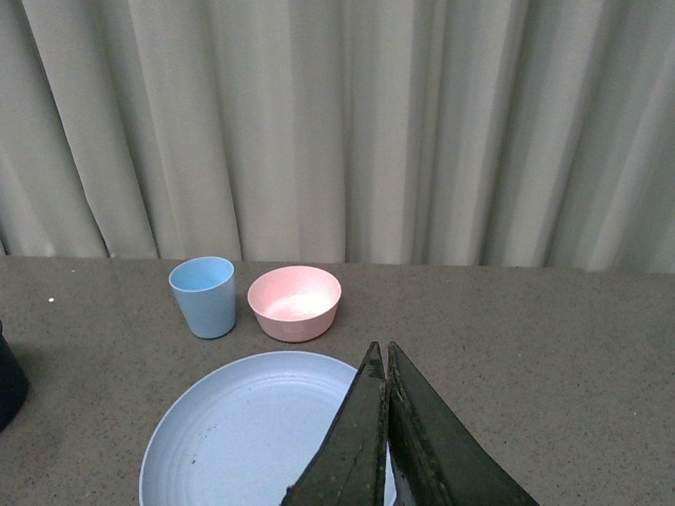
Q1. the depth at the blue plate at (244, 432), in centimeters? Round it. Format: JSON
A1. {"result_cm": 40}

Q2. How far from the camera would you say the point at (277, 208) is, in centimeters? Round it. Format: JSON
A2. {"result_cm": 64}

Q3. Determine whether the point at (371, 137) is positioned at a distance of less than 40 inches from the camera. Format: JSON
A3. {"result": true}

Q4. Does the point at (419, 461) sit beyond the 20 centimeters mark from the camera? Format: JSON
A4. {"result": false}

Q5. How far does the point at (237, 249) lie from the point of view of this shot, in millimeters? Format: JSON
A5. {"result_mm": 689}

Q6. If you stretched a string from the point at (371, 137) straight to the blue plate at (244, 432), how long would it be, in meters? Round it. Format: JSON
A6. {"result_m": 0.42}

